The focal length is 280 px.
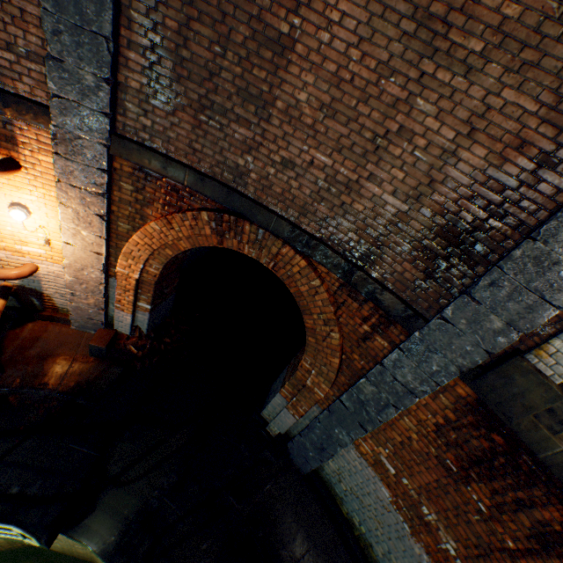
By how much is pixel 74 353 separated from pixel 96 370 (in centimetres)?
61

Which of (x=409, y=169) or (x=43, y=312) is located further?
(x=43, y=312)

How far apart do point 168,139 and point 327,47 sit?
2.25 meters

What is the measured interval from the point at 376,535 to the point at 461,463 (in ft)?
8.25

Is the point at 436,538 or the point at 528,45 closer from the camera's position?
the point at 528,45

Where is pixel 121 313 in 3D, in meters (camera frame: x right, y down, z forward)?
(-3.38, 0.68, 5.96)

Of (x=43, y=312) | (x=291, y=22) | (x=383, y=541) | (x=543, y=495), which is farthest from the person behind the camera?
(x=43, y=312)

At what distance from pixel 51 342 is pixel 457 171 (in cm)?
776

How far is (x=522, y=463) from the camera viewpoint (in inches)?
127

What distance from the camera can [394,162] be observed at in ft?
10.4

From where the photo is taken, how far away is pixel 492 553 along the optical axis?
3.55 m

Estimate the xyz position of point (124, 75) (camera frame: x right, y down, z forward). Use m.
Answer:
(-1.89, -2.48, 3.39)

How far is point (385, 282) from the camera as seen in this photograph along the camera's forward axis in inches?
149

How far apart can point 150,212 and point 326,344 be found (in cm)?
354

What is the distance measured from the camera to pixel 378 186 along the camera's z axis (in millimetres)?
3355

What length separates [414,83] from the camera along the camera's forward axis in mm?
2805

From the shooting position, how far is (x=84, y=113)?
11.4ft

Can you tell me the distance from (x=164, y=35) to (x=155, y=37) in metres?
0.11

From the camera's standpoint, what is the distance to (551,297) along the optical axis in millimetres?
2650

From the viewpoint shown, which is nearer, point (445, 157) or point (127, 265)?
point (445, 157)

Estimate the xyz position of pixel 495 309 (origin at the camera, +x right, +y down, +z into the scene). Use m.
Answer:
(2.25, 0.29, 2.96)

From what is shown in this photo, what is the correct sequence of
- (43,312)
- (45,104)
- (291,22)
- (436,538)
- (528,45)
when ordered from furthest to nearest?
(43,312) → (436,538) → (45,104) → (291,22) → (528,45)

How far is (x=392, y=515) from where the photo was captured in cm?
466
